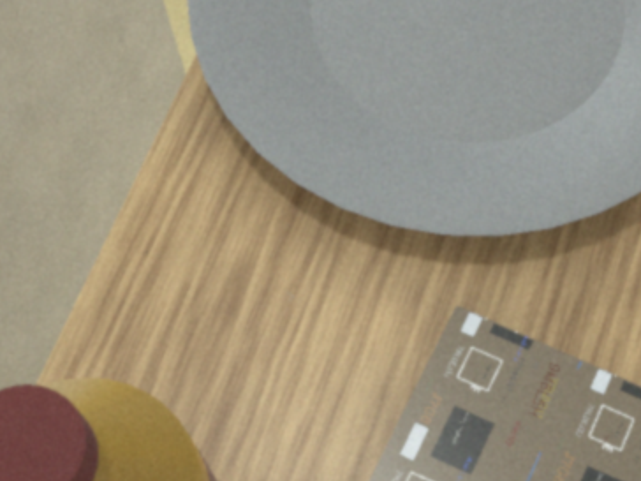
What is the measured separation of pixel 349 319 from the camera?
1.521ft

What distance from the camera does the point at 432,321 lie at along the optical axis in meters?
0.461

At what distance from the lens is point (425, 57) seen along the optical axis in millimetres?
509

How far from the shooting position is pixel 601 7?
514 mm

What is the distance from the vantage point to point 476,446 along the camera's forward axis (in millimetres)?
428

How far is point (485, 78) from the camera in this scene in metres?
0.503
